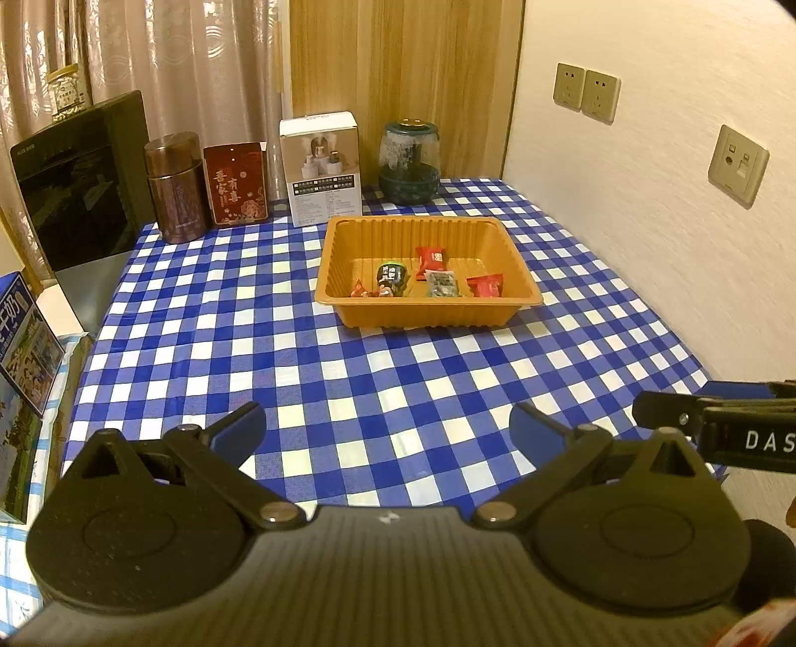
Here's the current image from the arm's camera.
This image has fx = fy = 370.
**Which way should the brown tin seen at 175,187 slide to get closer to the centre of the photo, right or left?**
Right

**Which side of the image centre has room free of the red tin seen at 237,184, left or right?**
Right

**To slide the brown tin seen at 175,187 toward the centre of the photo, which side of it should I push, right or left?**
Left

